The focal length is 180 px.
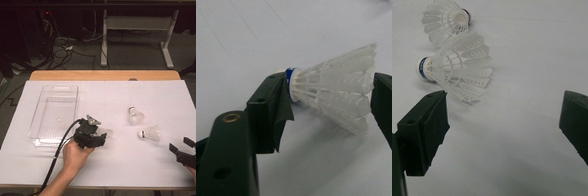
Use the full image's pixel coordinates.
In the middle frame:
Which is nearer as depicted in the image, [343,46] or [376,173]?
[376,173]

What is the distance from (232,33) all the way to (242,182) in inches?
6.33

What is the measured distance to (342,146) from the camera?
0.135 m

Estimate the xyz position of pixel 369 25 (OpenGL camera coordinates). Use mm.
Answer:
(78, 76, -173)

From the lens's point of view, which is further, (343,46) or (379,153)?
(343,46)

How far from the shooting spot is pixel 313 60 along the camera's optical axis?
0.164 m

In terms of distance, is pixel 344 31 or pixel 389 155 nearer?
pixel 389 155

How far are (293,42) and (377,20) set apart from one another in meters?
0.091

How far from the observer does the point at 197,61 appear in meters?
0.173

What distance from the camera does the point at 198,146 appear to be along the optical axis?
3.04 inches

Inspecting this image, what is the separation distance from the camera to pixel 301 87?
115mm

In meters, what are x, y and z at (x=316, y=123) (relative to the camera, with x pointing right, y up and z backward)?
(0.019, -0.021, -0.143)

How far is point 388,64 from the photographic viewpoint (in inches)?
6.14

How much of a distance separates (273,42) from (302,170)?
0.119m

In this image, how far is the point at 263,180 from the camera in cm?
13.2

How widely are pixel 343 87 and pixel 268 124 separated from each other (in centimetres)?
4.8

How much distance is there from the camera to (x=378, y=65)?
0.156 meters
